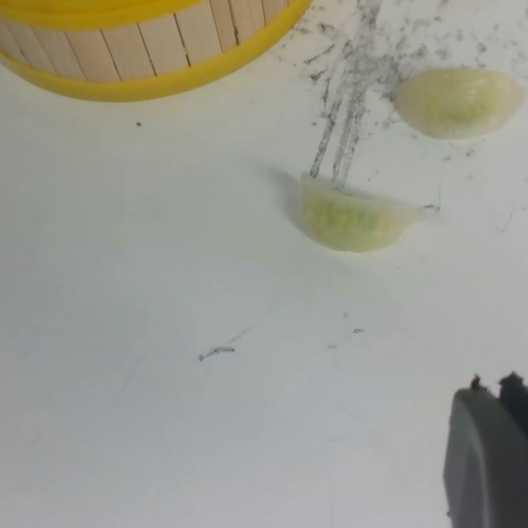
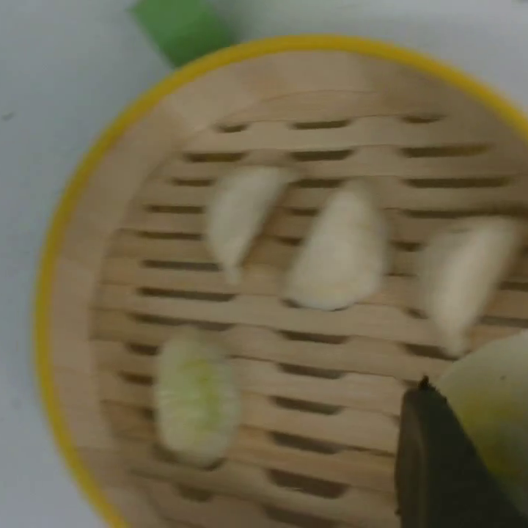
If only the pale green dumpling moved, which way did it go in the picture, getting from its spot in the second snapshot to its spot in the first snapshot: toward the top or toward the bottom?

Toward the top.

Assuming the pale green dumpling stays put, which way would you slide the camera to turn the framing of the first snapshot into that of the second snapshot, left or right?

Right.

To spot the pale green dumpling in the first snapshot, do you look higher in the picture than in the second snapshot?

Yes.

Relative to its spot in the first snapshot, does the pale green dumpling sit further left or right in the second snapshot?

Left.

